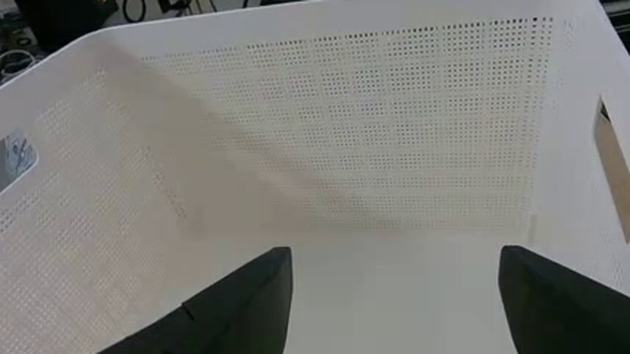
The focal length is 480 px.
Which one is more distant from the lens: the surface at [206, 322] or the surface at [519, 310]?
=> the surface at [519, 310]
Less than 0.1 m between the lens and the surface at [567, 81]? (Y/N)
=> N
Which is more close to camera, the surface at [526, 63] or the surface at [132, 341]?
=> the surface at [132, 341]
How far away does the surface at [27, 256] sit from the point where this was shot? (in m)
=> 0.328 m
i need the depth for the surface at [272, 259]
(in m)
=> 0.098 m
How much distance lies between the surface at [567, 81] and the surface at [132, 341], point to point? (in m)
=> 0.278 m
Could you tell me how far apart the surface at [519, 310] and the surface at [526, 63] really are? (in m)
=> 0.243 m
